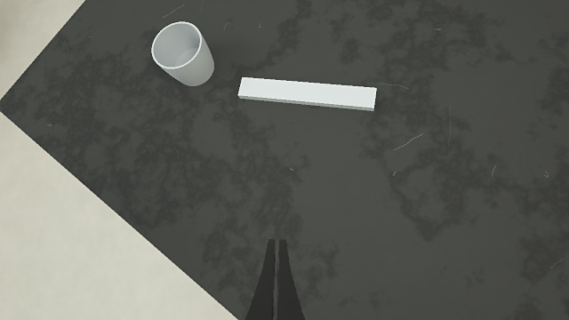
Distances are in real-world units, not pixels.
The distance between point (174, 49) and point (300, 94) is 12.8 centimeters.
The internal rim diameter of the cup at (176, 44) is 4.3 centimeters.
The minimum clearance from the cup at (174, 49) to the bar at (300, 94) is 3.2 centimeters.
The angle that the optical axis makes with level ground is 71 deg.
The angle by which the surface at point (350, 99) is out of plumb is 90 deg.
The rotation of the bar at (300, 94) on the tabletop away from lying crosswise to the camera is 11 deg.
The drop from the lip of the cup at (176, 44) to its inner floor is 3.2 centimeters.
